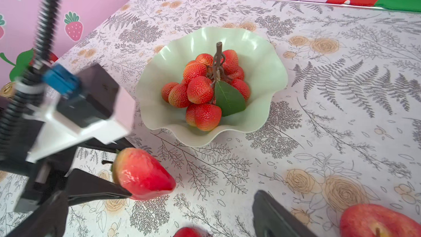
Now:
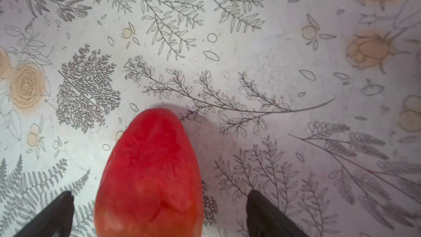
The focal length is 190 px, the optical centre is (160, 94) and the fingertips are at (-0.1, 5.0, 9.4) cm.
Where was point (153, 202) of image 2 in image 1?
out of view
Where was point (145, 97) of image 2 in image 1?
[184, 219]
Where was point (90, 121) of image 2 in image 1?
[149, 228]
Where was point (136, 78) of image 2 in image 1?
[180, 206]
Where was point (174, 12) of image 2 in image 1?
[203, 174]
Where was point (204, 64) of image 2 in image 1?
[217, 206]
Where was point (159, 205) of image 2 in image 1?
out of view
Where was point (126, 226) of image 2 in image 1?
out of view
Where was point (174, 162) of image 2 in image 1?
out of view
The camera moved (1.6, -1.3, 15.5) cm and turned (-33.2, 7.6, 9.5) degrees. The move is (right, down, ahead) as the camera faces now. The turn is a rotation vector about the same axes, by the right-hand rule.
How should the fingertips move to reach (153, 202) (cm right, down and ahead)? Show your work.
In image 1: out of view, so can't triangulate
Depth by eye: about 8.0 cm
Right of the camera: about -0.3 cm
Down from the camera: about 4.3 cm
From the fingertips = (right, down, depth) - fingertips = (-0.3, 4.3, 8.0) - (-0.1, 5.0, 9.4) = (-0.2, -0.7, -1.4) cm
Between the fingers? maybe
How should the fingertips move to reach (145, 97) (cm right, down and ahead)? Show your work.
In image 1: (184, 219)
Lens distortion: small, but non-square pixels can throw off triangulation
Depth by eye: about 13.5 cm
Right of the camera = (x - centre x) * depth / focal length = (145 - 160) * 13.5 / 190 = -1.1 cm
Down from the camera = (y - centre y) * depth / focal length = (97 - 94) * 13.5 / 190 = 0.2 cm
From the fingertips = (right, down, depth) - fingertips = (-1.1, 0.2, 13.5) - (-0.1, 5.0, 9.4) = (-1.0, -4.8, 4.1) cm
Between the fingers? no
